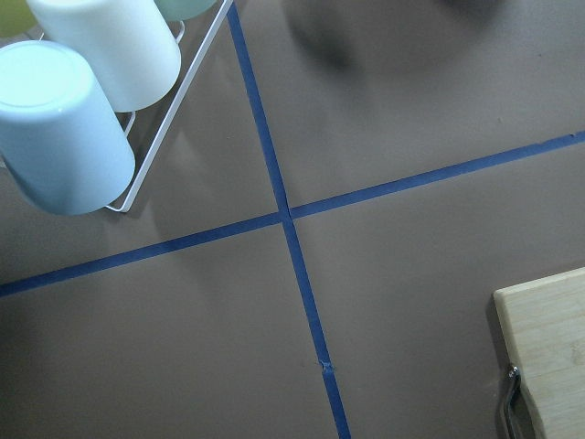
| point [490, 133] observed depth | 0.374 m |
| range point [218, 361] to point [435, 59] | 0.323 m |
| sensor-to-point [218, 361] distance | 0.358 m |
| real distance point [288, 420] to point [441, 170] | 0.250 m |
